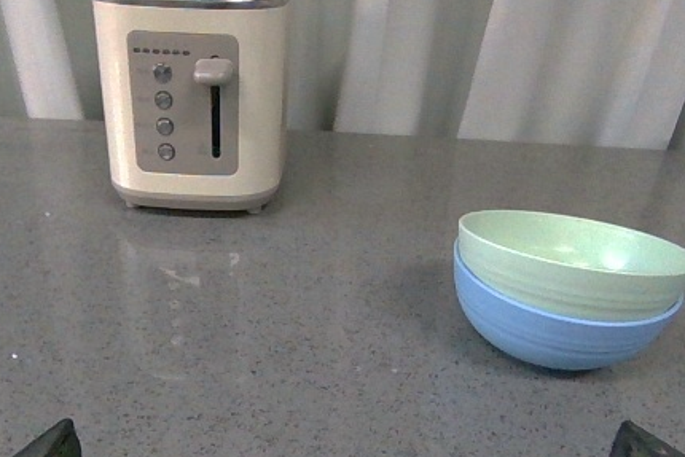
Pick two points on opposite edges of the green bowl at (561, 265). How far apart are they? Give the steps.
Real size: about 12.1 cm
Opposite edges: (460, 244), (684, 289)
Size in the image = sqrt((684 - 460)^2 + (289 - 244)^2) = 228 px
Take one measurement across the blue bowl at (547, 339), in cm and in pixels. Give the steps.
Real size: about 10.9 cm
Opposite edges: (457, 295), (651, 340)
Size in the image = sqrt((651 - 457)^2 + (340 - 295)^2) = 199 px
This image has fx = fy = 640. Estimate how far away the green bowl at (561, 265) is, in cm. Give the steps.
Distance from the camera = focal length * real size / size in the image = 640 * 12.1 / 228 = 34.0 cm
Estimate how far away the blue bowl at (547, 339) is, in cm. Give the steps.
Distance from the camera = focal length * real size / size in the image = 640 * 10.9 / 199 = 35.1 cm
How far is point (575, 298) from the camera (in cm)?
33.6
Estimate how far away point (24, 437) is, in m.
0.325
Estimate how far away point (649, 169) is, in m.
0.727
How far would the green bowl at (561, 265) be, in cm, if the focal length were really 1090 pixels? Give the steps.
Distance from the camera = focal length * real size / size in the image = 1090 * 12.1 / 228 = 57.8 cm
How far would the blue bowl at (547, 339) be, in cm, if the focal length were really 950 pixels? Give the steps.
Distance from the camera = focal length * real size / size in the image = 950 * 10.9 / 199 = 52.0 cm
